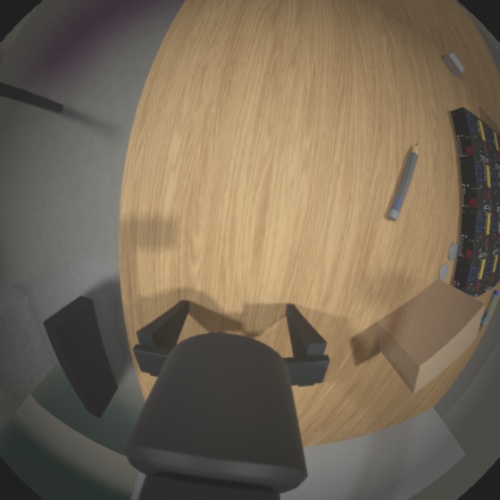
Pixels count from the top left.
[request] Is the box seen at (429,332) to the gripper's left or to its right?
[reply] right
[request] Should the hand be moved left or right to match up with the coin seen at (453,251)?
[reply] right
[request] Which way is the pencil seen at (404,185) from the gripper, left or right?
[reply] right
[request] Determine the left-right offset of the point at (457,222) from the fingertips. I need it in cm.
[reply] right: 26.7 cm
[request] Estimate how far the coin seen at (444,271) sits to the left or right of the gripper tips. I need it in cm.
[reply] right: 25.0 cm
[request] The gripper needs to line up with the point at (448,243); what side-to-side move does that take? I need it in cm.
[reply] right: 25.0 cm
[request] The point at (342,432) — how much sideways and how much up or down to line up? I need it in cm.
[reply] right: 18.9 cm, then down: 31.0 cm
